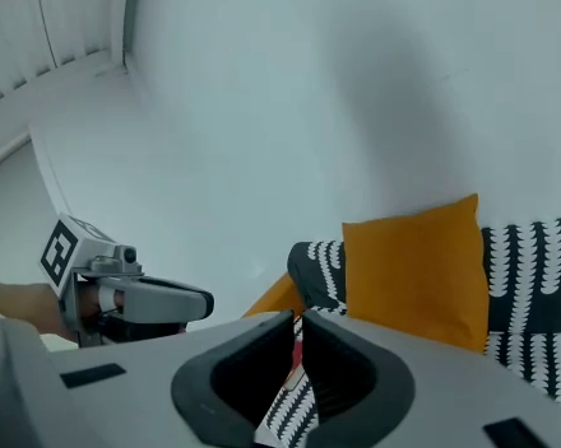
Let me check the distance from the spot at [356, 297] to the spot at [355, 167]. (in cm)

Roughly 36.8 cm

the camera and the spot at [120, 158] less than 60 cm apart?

No

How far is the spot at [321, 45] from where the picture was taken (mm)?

Roughly 382 mm

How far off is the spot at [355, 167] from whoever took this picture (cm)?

Roughly 51.8 cm

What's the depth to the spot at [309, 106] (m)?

Roughly 0.512 m

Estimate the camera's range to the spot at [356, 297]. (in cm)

Roughly 48.6 cm

